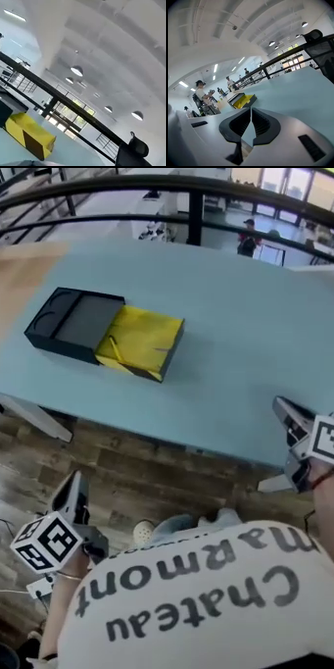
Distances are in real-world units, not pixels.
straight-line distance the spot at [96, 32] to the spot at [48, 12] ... 6.1 feet.
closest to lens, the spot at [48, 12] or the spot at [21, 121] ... The spot at [21, 121].
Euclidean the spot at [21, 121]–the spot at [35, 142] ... 0.7 feet.
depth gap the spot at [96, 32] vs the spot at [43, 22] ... 3.8 feet.
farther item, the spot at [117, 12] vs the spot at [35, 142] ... The spot at [117, 12].
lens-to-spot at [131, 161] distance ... 3.3 feet.
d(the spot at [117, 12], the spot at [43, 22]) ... 6.6 feet.
